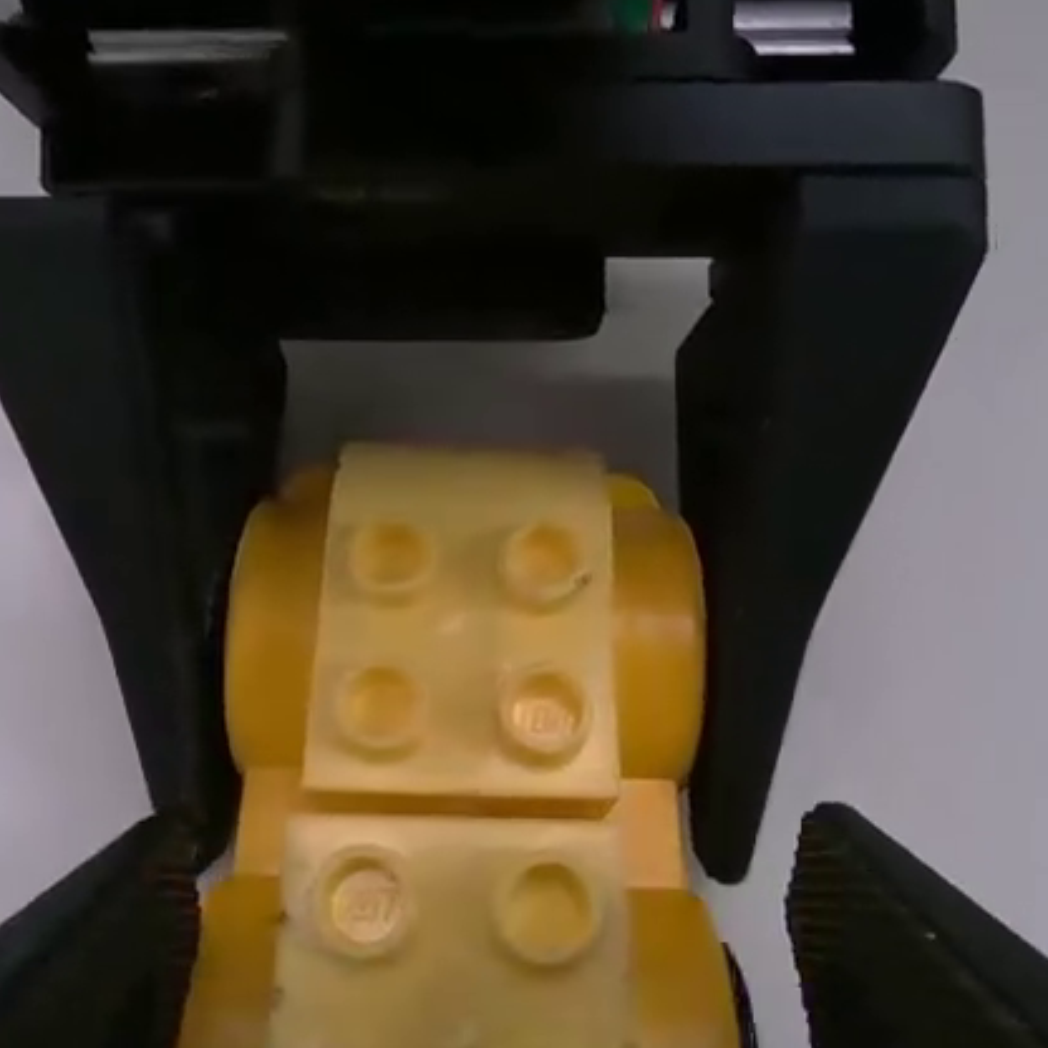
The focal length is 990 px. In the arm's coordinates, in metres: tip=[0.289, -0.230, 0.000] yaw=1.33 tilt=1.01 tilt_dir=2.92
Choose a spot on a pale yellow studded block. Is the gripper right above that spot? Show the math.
Pale yellow studded block: pixel (452, 951)
Going straight down, the gripper lands at: (497, 865)
Offset right in the picture ≈ -0.004 m
Offset up in the picture ≈ -0.008 m
Picture right, in the arm's axes = (cos(yaw), sin(yaw)) = (cos(1.33), sin(1.33)) = (0.238, 0.971)
Picture up, in the arm's axes = (-sin(yaw), cos(yaw)) = (-0.971, 0.238)
Move = offset right × picture right + offset up × picture up = -0.004 × (0.238, 0.971) + (-0.008) × (-0.971, 0.238) = (0.007, -0.006) m
New position = tip + move = (0.289, -0.230) + (0.007, -0.006) = (0.296, -0.236) m
Distance to move = √(0.007² + (-0.006)²) = 0.009 m
Lined up (within 0.02 m)? 0.009 < 0.02, so yes
